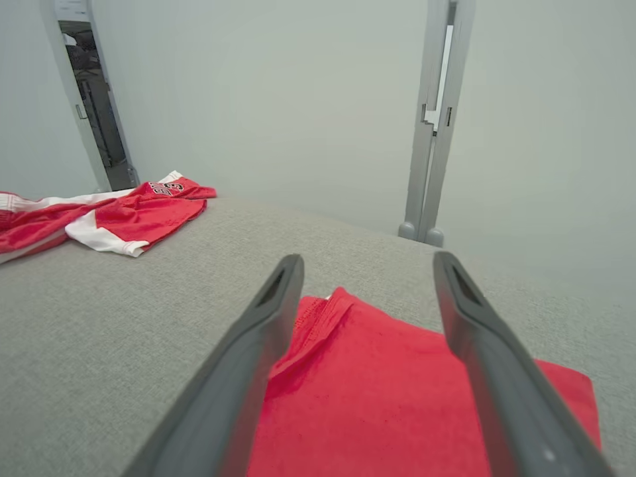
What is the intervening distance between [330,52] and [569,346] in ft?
2.223

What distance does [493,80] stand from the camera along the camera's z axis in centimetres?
54.7

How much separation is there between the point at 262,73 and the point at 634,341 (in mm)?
838

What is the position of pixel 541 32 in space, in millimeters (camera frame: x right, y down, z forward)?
(361, -336, 480)

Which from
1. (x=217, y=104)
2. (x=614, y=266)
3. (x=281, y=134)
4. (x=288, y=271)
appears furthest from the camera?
(x=217, y=104)

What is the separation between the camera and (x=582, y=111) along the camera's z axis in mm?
491

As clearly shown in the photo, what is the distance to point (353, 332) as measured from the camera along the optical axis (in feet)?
0.864

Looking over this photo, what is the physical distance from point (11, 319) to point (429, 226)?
2.255 ft

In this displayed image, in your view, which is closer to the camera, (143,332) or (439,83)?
(143,332)

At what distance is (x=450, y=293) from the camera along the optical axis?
8.4 centimetres

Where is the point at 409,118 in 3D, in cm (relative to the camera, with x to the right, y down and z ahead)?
(18.8, -24.7, 65.5)

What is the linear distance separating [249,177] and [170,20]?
44.6cm

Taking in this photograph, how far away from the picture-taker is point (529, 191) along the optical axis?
0.588 m

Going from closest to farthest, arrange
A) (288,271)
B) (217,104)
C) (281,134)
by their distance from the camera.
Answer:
(288,271) < (281,134) < (217,104)

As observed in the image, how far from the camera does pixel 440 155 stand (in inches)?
25.73

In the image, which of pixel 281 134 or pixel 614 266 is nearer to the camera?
pixel 614 266

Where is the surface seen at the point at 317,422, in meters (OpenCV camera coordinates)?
(0.000, 0.116, 0.206)

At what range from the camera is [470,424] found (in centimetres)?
19.6

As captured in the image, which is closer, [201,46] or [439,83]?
[439,83]

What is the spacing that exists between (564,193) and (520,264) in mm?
173

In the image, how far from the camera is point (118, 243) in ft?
1.346

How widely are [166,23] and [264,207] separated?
0.703 metres

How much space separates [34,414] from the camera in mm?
238
